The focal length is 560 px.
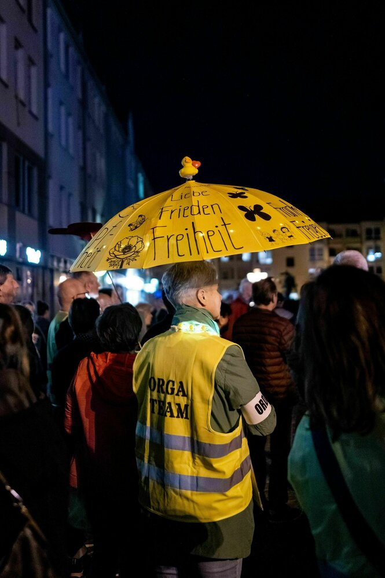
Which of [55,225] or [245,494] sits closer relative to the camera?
[245,494]

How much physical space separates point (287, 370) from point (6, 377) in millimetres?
3478

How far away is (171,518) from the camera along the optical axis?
2750 millimetres

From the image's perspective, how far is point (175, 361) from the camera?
280cm

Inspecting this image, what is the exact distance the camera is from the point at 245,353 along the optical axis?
542cm

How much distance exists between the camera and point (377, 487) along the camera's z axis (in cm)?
174

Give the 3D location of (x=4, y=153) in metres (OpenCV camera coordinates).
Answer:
(-5.12, -3.69, 15.16)

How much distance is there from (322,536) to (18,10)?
18.2 m

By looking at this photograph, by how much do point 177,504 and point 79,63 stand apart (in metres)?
27.2

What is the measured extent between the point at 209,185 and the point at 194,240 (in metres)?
0.70

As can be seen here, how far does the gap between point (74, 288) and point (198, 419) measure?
381 centimetres

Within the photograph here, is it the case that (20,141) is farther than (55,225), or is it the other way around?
(55,225)

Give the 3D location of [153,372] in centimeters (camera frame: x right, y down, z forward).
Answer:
(-20, 43, 290)

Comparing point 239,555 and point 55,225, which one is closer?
point 239,555

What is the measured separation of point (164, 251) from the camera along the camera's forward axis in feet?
10.9

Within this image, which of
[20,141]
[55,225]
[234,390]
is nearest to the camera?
[234,390]

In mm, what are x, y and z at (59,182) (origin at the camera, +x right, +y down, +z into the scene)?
(-5264, -4241, 22062)

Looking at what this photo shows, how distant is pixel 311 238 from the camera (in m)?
3.76

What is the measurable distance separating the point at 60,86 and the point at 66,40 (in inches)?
119

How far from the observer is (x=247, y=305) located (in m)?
9.01

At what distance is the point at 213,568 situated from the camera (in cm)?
269

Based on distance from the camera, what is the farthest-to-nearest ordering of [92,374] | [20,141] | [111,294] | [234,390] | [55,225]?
1. [55,225]
2. [20,141]
3. [111,294]
4. [92,374]
5. [234,390]

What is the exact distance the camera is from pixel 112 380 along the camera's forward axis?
348cm
